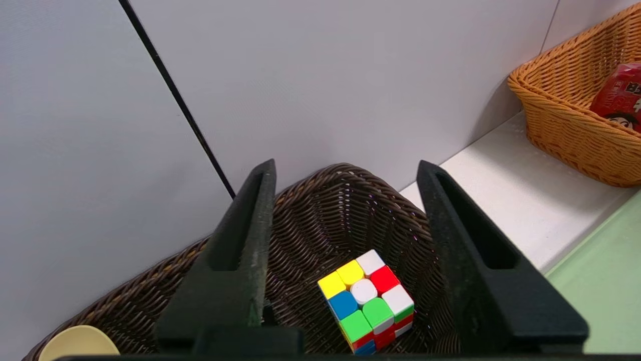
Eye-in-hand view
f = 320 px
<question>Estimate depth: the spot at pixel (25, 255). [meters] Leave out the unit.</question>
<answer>0.194</answer>
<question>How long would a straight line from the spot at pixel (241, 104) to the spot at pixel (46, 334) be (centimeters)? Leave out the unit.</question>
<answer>22.1</answer>
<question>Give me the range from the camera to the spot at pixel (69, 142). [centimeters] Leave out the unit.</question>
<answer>17.2</answer>
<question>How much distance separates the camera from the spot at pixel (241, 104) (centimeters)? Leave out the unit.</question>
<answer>21.6</answer>
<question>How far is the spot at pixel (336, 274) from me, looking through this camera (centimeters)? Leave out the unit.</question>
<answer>26.4</answer>
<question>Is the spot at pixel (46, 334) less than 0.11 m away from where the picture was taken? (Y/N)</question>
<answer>N</answer>
